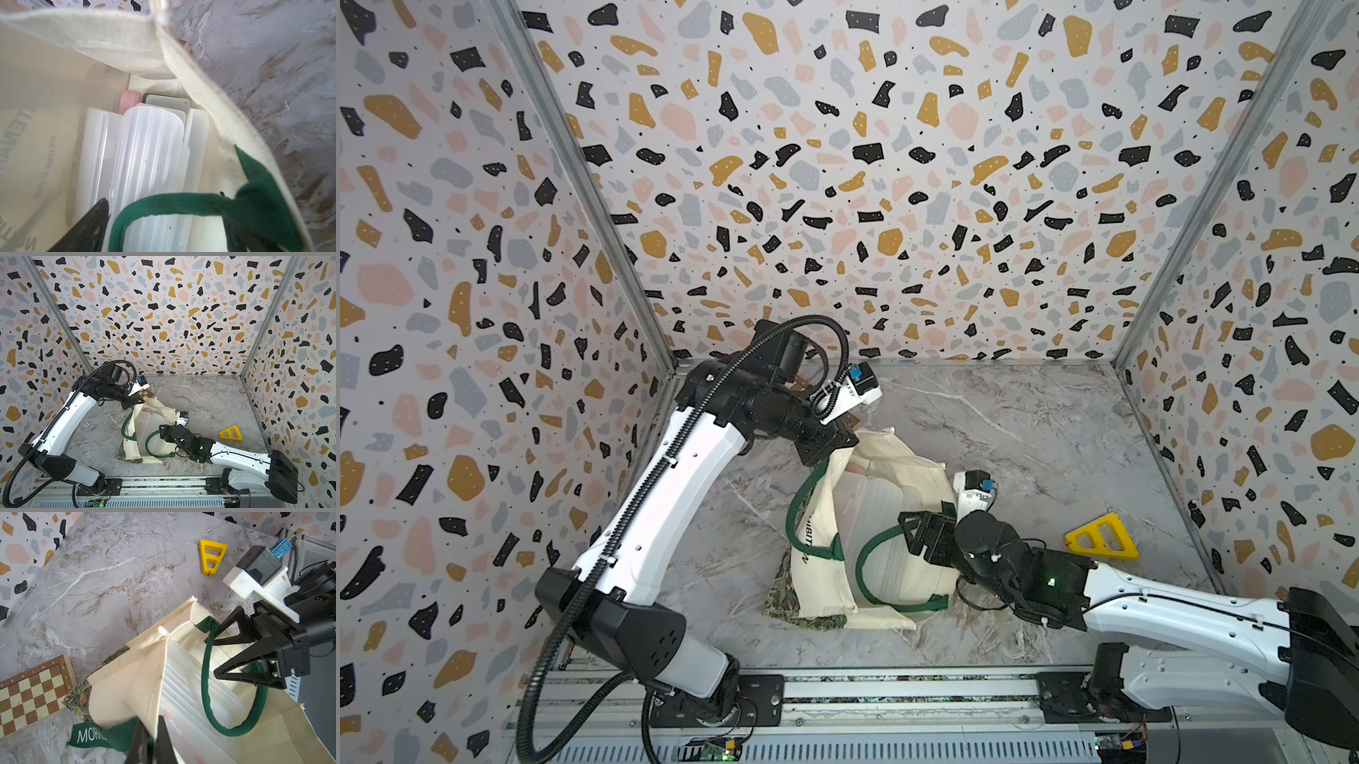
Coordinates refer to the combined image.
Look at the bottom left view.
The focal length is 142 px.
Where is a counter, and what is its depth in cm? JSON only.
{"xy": [107, 588], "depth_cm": 45.6}
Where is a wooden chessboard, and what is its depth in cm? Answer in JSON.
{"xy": [19, 697], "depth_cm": 33.9}
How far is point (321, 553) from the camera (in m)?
0.510
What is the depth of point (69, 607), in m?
0.436
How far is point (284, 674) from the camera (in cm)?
16.6
